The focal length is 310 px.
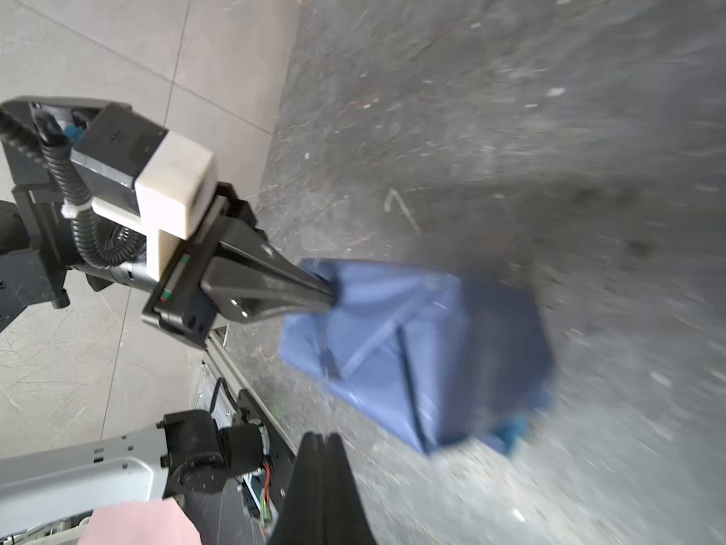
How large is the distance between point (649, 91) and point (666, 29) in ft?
0.12

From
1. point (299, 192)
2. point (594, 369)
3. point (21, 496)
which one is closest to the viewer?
point (594, 369)

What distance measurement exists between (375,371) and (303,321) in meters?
0.07

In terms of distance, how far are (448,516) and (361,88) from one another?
0.45 meters

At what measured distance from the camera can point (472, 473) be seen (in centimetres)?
25.5

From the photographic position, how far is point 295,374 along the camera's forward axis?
16.86 inches

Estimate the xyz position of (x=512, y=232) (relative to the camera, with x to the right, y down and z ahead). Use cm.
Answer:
(11.7, -3.0, 26.2)

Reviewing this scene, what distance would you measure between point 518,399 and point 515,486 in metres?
0.09

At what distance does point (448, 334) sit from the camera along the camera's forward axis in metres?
0.15

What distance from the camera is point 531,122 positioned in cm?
26.5

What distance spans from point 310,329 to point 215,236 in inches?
3.30

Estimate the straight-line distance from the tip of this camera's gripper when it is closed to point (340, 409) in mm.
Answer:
284

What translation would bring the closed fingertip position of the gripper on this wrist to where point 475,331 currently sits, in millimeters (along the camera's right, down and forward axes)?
(65, -24, 62)

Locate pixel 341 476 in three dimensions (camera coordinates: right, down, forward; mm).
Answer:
(-6, 46, 74)

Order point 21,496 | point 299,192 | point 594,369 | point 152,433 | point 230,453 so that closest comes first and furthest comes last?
point 594,369 < point 21,496 < point 152,433 < point 230,453 < point 299,192

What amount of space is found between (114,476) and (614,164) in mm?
505

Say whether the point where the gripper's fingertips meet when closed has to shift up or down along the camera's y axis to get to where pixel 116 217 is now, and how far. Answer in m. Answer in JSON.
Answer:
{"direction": "up", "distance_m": 0.074}

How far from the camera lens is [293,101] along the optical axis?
54.6cm

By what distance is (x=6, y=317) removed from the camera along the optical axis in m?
0.17

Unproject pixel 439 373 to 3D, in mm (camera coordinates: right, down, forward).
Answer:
(34, 43, 146)

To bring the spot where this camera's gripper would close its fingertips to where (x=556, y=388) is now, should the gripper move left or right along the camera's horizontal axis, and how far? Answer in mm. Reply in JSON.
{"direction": "right", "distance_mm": 143}

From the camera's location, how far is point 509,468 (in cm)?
24.0

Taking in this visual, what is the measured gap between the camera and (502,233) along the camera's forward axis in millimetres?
267

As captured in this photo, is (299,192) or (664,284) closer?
(664,284)

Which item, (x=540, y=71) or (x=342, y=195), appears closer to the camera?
(x=540, y=71)

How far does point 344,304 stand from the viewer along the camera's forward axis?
19.0 centimetres

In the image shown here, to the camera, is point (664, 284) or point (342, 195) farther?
point (342, 195)
